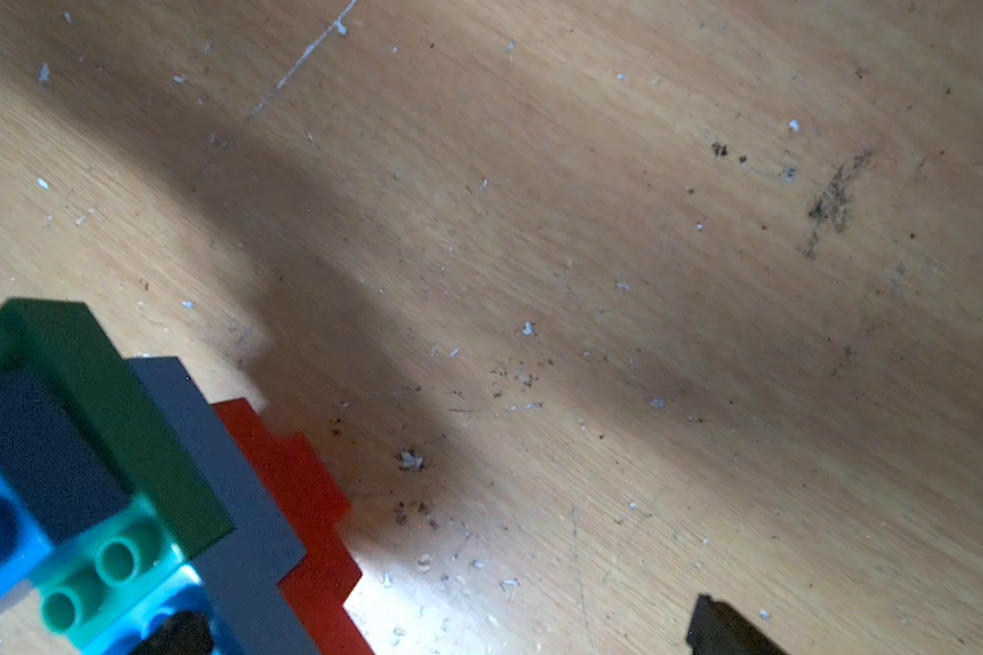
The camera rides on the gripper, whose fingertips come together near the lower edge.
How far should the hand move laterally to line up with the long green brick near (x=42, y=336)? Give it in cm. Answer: 7.6 left
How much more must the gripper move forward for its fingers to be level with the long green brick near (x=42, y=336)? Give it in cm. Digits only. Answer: 2.5
